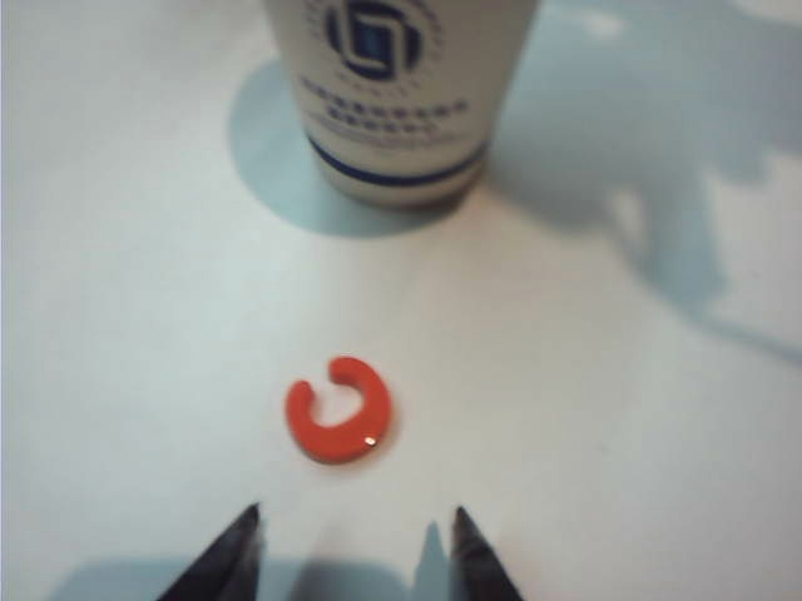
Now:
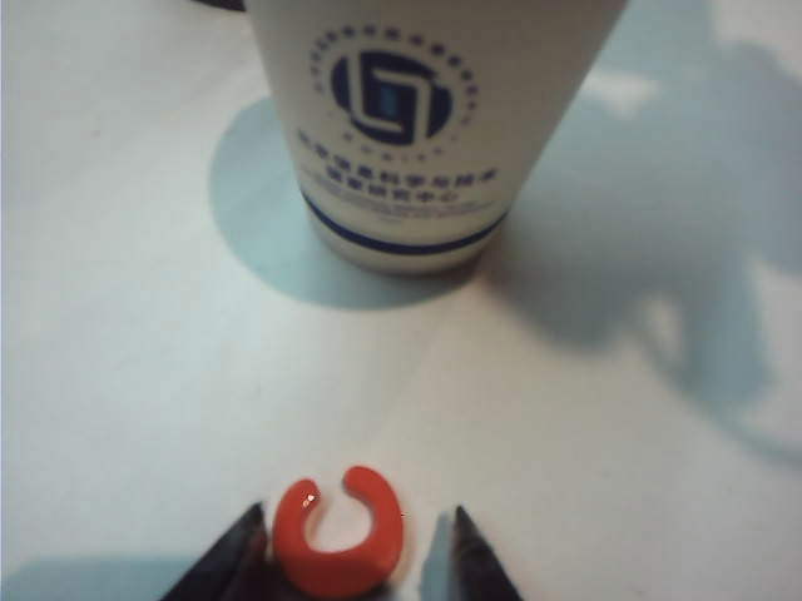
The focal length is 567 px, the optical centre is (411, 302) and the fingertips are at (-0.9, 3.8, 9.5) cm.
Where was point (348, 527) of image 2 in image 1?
[343, 406]
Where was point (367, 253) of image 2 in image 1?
[367, 188]
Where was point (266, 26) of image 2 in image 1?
out of view
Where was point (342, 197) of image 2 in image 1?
[342, 134]
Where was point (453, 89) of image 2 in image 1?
[421, 28]
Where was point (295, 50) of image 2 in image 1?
[294, 3]
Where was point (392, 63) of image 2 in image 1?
[371, 8]
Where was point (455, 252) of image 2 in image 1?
[442, 183]
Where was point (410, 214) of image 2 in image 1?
[399, 146]
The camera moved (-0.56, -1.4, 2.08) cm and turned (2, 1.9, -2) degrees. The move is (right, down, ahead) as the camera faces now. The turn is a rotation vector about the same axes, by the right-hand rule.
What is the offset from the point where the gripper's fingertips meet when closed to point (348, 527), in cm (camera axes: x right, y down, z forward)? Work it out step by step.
In image 1: (343, 406)
Lens distortion: small
With the camera's turn undone = (343, 406) rotated by (-2, -1.9, 2) degrees = (319, 424)
Parallax in y = 424 - 527 = -103 px
Pixels from centre = 424 - 302 = 122 px
Depth = (focal length * move down - pixels from centre * move ahead) / parallax = (567 * (-1.4) - 122 * 2.08) / (-103) = (-793.8 - 253.76) / (-103) = -1047.56 / (-103) = 10.2 cm
Right of the camera = (x - centre x) * depth / focal length = (348 - 411) * 10.2 / 567 = -1.1 cm
Down from the camera = (y - centre y) * depth / focal length = (527 - 302) * 10.2 / 567 = 4.0 cm
From the fingertips = (right, down, depth) - fingertips = (-1.1, 4.0, 10.2) - (-0.9, 3.8, 9.5) = (-0.2, 0.2, 0.7) cm
Between the fingers? yes
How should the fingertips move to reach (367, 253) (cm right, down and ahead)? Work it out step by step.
In image 1: (367, 188)
Lens distortion: small
With the camera's turn undone = (367, 188) rotated by (-2, -1.9, 2) degrees = (352, 206)
Parallax in y = 206 - 253 = -47 px
Pixels from centre = 206 - 302 = -96 px
Depth = (focal length * move down - pixels from centre * move ahead) / parallax = (567 * (-1.4) - (-96) * 2.08) / (-47) = (-793.8 - (-199.68)) / (-47) = -594.12 / (-47) = 12.6 cm
Right of the camera = (x - centre x) * depth / focal length = (367 - 411) * 12.6 / 567 = -1.0 cm
Down from the camera = (y - centre y) * depth / focal length = (253 - 302) * 12.6 / 567 = -1.1 cm
From the fingertips = (right, down, depth) - fingertips = (-1.0, -1.1, 12.6) - (-0.9, 3.8, 9.5) = (-0.1, -4.9, 3.1) cm
Between the fingers? no
